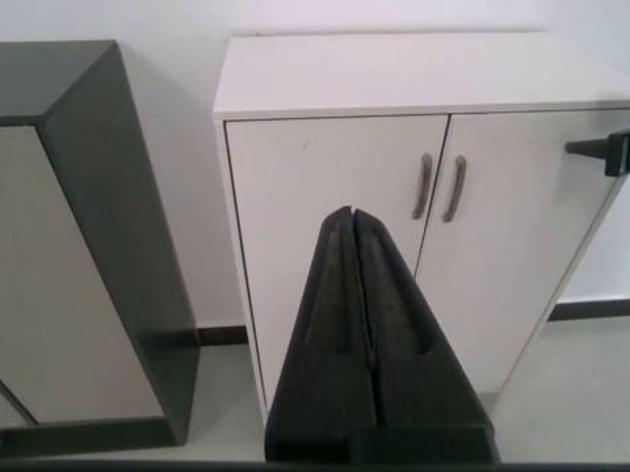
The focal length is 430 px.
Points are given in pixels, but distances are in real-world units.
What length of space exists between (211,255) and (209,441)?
1.353 feet

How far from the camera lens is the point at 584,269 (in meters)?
1.111

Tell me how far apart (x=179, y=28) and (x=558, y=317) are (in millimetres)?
1137

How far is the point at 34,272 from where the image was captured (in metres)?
0.574

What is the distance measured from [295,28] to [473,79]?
0.963ft

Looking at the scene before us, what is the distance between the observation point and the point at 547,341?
3.652 feet

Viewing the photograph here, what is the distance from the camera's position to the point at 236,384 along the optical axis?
1.047 meters

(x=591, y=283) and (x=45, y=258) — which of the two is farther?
(x=591, y=283)

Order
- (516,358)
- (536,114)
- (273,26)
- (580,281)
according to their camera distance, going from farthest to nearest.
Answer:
(580,281) > (516,358) > (273,26) > (536,114)

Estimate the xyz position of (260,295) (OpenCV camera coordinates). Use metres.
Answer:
(-0.082, 0.089, 0.644)

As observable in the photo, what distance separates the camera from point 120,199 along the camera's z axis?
0.640 metres

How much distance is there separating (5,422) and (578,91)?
3.508 ft

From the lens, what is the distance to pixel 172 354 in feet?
2.867

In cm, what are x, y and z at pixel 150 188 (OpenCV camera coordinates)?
(-29.7, -8.6, 78.0)

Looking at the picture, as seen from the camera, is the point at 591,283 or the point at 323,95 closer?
the point at 323,95

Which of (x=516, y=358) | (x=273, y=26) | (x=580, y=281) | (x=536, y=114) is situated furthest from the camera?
(x=580, y=281)

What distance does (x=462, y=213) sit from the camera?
1.876 feet

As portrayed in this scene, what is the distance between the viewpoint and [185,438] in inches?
37.08

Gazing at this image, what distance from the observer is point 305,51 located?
614 mm

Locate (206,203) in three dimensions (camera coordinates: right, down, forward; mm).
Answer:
(-214, -63, 854)

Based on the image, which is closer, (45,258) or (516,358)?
(45,258)

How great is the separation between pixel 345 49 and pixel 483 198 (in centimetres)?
28.6

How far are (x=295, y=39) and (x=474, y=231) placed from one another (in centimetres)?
38.7
